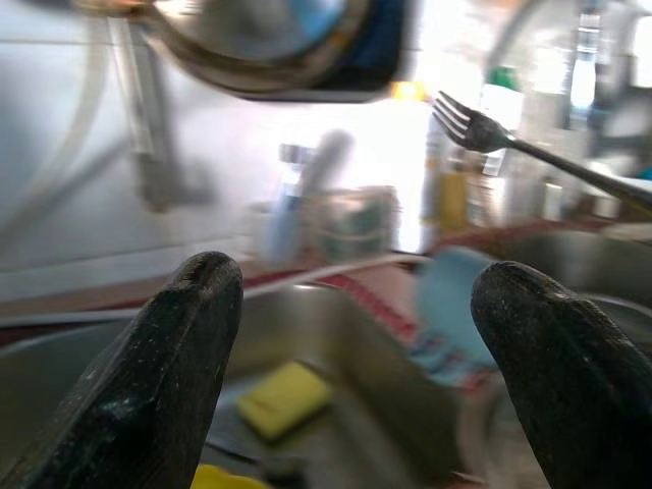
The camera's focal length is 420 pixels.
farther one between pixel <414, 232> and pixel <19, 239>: pixel <414, 232>
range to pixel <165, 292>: 7.5 cm
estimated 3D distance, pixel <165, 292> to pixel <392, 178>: 50.7 cm
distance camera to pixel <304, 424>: 49.3 cm
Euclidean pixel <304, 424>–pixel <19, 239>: 38.8 cm
